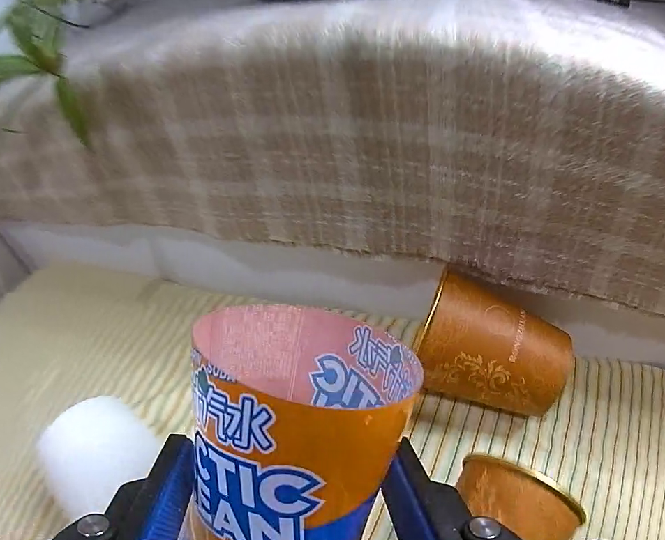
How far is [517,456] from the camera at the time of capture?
0.216m

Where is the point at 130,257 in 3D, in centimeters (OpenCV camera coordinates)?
(-16.5, -1.4, 32.7)

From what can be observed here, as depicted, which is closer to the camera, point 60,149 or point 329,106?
point 329,106

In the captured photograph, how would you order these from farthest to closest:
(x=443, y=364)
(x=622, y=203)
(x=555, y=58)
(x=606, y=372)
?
(x=606, y=372)
(x=443, y=364)
(x=622, y=203)
(x=555, y=58)

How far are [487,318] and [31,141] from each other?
323 millimetres

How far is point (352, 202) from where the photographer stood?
21.9cm

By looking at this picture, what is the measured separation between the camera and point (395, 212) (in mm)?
215

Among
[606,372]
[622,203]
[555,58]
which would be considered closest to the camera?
[555,58]

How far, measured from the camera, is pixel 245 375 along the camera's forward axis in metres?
0.083

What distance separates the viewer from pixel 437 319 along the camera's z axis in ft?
0.701

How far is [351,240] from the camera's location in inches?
9.34

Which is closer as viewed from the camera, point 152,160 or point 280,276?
point 152,160

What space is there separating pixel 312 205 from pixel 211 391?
6.18 inches

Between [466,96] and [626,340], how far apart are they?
18.9cm

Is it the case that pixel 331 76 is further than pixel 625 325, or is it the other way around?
pixel 625 325

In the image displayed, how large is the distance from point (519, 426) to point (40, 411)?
13.40 inches

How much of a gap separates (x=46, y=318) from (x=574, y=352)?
17.15 inches

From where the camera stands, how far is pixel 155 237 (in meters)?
0.300

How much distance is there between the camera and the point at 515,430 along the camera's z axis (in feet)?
0.746

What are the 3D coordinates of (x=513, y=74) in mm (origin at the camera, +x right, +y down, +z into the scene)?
(72, -78, 146)

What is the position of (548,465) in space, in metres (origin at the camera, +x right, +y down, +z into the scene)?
(0.131, 0.109, 0.212)

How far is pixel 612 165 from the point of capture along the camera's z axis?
0.502ft

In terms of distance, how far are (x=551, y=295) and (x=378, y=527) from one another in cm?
16.3
